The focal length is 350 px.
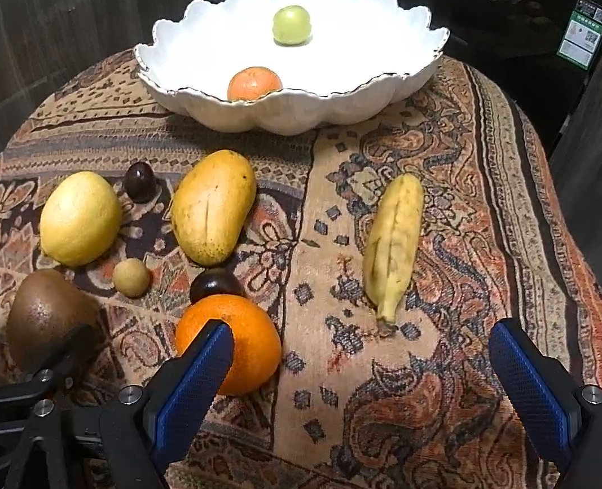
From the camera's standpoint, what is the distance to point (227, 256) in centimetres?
19.8

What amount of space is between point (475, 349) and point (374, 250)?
0.075 metres

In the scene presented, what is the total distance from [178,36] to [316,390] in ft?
1.152

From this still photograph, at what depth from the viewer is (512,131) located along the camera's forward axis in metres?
0.266

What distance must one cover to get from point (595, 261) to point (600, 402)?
583 millimetres

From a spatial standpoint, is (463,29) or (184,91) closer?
(184,91)

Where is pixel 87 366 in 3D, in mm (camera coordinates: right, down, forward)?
(-127, 71, 167)

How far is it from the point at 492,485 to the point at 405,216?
0.494 ft

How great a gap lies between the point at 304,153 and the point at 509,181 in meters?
0.159

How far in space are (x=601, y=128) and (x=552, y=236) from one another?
11.09 inches

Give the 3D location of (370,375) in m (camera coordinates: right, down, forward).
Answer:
(0.032, 0.064, 0.159)

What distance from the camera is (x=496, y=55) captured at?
0.358 metres

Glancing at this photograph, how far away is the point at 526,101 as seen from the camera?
371mm

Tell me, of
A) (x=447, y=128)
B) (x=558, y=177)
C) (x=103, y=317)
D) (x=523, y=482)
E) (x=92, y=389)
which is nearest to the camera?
(x=523, y=482)

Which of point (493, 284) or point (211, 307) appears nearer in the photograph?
point (211, 307)

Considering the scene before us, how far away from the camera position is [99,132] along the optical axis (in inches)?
11.54

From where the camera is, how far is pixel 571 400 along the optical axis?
0.193 ft

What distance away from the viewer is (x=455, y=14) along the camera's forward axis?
35.4 centimetres

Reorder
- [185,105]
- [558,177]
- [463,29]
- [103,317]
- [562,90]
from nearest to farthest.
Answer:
[103,317]
[185,105]
[562,90]
[463,29]
[558,177]

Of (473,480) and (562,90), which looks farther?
(562,90)

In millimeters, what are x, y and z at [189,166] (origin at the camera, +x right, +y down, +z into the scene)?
(-88, -59, 257)

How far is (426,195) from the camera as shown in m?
0.224

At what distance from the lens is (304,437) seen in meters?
0.144
